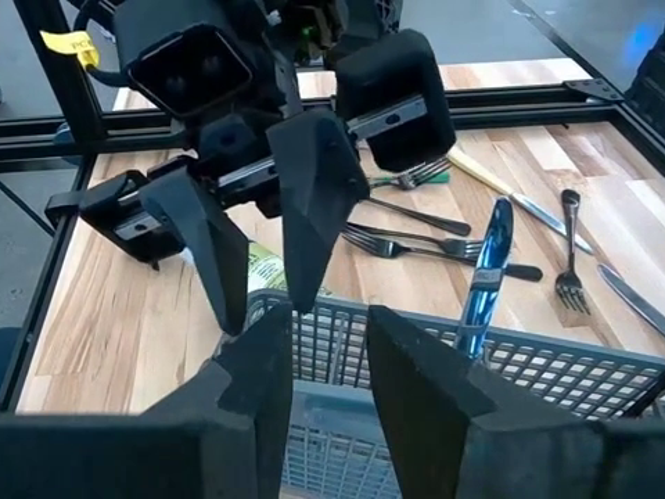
What is the range offset of the spot at pixel (67, 341) behind the spot at pixel (215, 207)? Answer in a sentence. Answer: Along the optical axis, the spot at pixel (67, 341) lies beyond the spot at pixel (215, 207) by 193 millimetres.
How far does the spot at pixel (446, 115) lie from the point of view of this shot? Answer in a sentence. Answer: The distance from the camera to the spot at pixel (446, 115) comes out to 211 millimetres.
Where along the depth axis is the spot at pixel (348, 404), counting from the camera? Answer in a sentence. Answer: The spot at pixel (348, 404) lies at roughly 176 millimetres from the camera.
What's the camera's distance to the spot at pixel (218, 40)? Answer in a sentence. Answer: The image puts the spot at pixel (218, 40) at a depth of 176 millimetres.
distance from camera to the spot at pixel (493, 124)? Answer in a sentence. Answer: From where the picture was taken, the spot at pixel (493, 124) is about 652 millimetres away.
what is distance of the spot at pixel (15, 212) to the camera
Answer in a sentence. Answer: The z-distance from the camera to the spot at pixel (15, 212) is 1453 millimetres.
Distance between the spot at pixel (15, 212) and the spot at pixel (348, 404) please
Answer in a sentence. Answer: In the real scene, the spot at pixel (15, 212) and the spot at pixel (348, 404) are separated by 1695 millimetres, point to point.
